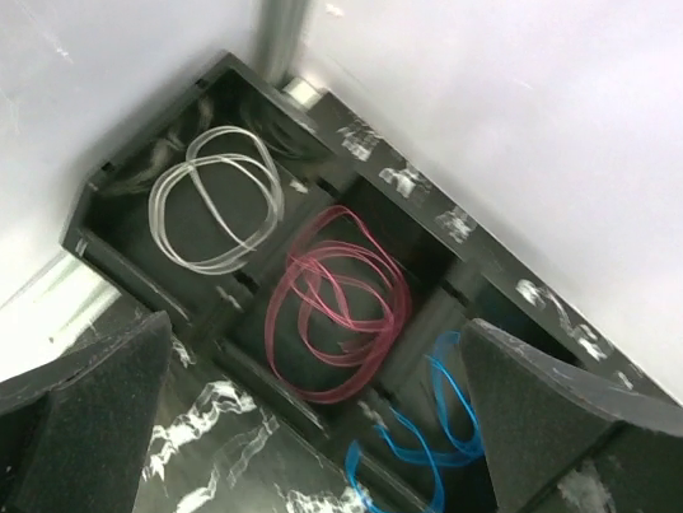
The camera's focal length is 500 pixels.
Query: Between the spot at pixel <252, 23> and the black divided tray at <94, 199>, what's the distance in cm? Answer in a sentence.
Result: Between the spot at pixel <252, 23> and the black divided tray at <94, 199>, the distance is 18.1 centimeters.
